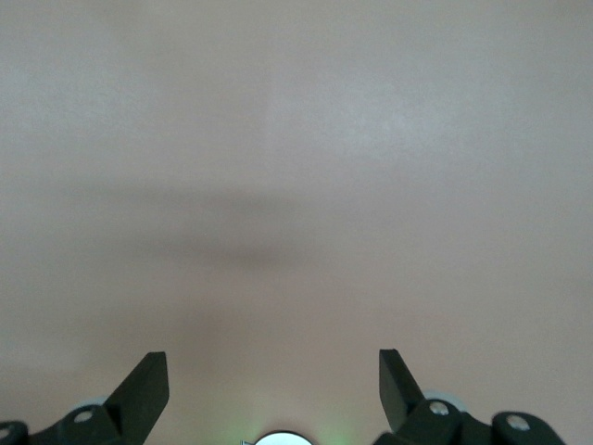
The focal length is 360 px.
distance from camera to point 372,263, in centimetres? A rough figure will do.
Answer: 65
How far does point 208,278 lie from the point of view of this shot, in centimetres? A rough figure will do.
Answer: 67
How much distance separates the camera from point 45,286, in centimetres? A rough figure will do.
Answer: 69
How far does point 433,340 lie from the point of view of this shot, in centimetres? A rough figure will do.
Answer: 67
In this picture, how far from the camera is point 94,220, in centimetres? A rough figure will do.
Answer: 66
